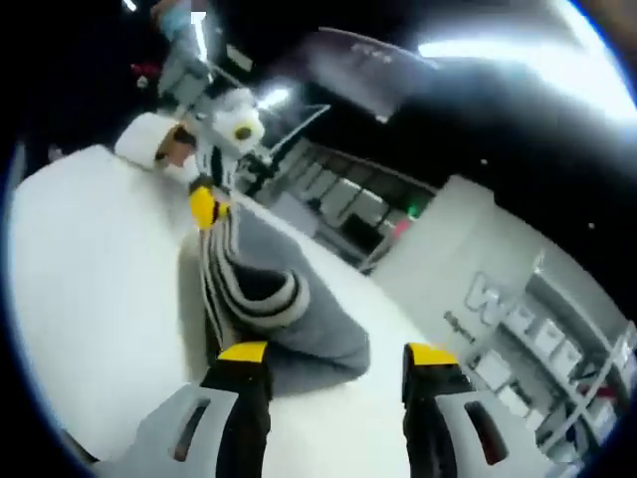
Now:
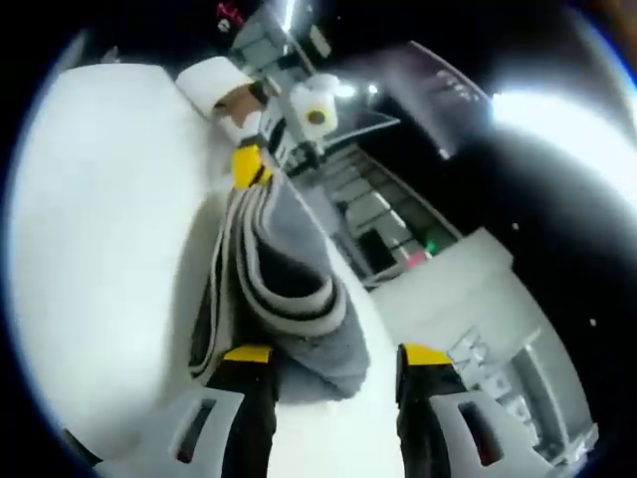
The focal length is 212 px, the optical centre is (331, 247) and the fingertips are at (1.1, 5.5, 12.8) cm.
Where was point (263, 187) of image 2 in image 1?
[224, 220]
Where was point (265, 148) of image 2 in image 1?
[212, 186]
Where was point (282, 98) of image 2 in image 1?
[208, 130]
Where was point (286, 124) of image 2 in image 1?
[220, 152]
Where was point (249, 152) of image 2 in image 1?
[200, 195]
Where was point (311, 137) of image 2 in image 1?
[248, 151]
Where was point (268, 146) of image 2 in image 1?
[214, 181]
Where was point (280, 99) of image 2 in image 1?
[206, 132]
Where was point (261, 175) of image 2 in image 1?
[218, 211]
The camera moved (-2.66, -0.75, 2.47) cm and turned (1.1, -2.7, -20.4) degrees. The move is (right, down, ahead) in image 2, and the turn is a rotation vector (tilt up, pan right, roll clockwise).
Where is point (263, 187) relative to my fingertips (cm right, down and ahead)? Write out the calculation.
In image 1: (224, 220)
Lens distortion: too large to triangulate
Depth ≈ 17.0 cm
Right of the camera ≈ -5.8 cm
Down from the camera ≈ -5.2 cm
Offset = (right, down, depth) − fingertips = (-5.8, -5.2, 17.0) − (1.1, 5.5, 12.8) = (-6.9, -10.7, 4.2) cm
Between the fingers? no
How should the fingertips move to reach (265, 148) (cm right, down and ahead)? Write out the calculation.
In image 1: (212, 186)
Lens distortion: too large to triangulate
Depth ≈ 19.8 cm
Right of the camera ≈ -7.0 cm
Down from the camera ≈ -10.4 cm
Offset = (right, down, depth) − fingertips = (-7.0, -10.4, 19.8) − (1.1, 5.5, 12.8) = (-8.1, -15.9, 7.0) cm
Between the fingers? no
